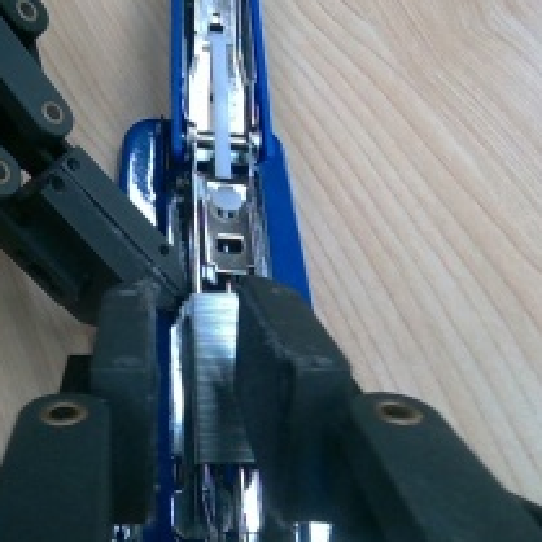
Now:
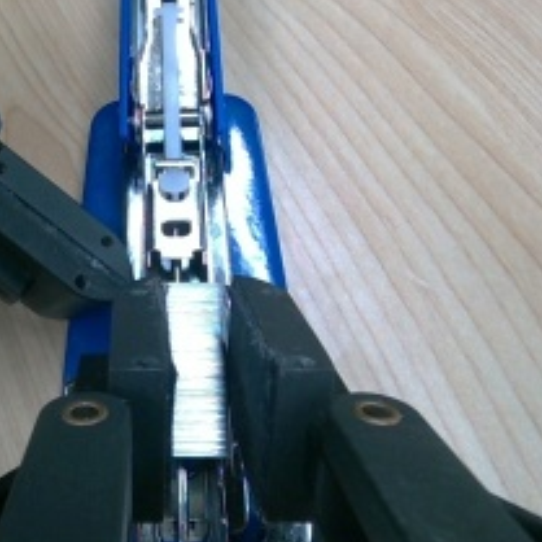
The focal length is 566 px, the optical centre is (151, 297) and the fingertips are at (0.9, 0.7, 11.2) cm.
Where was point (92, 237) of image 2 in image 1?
[151, 243]
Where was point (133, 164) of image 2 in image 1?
[170, 181]
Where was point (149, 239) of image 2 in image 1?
[202, 252]
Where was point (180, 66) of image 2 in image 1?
[228, 92]
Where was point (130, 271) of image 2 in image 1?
[183, 281]
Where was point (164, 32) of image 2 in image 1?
[214, 58]
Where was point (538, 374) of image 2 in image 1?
[529, 410]
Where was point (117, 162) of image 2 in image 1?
[158, 177]
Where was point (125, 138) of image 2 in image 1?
[177, 154]
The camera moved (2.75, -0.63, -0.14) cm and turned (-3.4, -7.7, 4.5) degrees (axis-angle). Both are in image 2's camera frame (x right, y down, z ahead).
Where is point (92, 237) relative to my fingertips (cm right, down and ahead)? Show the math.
Same point in image 1: (151, 243)
Lens distortion: small
Corrected for the turn = (151, 243) rotated by (3.4, 7.7, -4.5) degrees = (222, 205)
Parallax in x = 222 − 92 = 130 px
Pixels from centre = 222 − 151 = 71 px
Depth = (focal length × move right − pixels from centre × move ahead) / parallax = (566 × 2.75 − 71 × (-0.14)) / 130 = (1556.5 − (-9.94)) / 130 = 1566.44 / 130 = 12.0 cm
Right of the camera = (x − centre x) × depth / focal length = (92 − 151) × 12.0 / 566 = -1.3 cm
Down from the camera = (y − centre y) × depth / focal length = (237 − 297) × 12.0 / 566 = -1.3 cm
Offset = (right, down, depth) − fingertips = (-1.3, -1.3, 12.0) − (0.9, 0.7, 11.2) = (-2.2, -2.0, 0.8) cm
Between the fingers? maybe
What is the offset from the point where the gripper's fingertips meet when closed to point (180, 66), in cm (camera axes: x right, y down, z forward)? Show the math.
Same point in image 1: (228, 92)
Lens distortion: small
Corrected for the turn = (228, 92) rotated by (3.4, 7.7, -4.5) degrees = (291, 38)
Parallax in x = 291 − 180 = 111 px
Pixels from centre = 291 − 151 = 140 px
Depth = (focal length × move right − pixels from centre × move ahead) / parallax = (566 × 2.75 − 140 × (-0.14)) / 111 = (1556.5 − (-19.6)) / 111 = 1576.1 / 111 = 14.2 cm
Right of the camera = (x − centre x) × depth / focal length = (180 − 151) × 14.2 / 566 = 0.7 cm
Down from the camera = (y − centre y) × depth / focal length = (66 − 297) × 14.2 / 566 = -5.8 cm
Offset = (right, down, depth) − fingertips = (0.7, -5.8, 14.2) − (0.9, 0.7, 11.2) = (-0.2, -6.5, 3.0) cm
Between the fingers? no
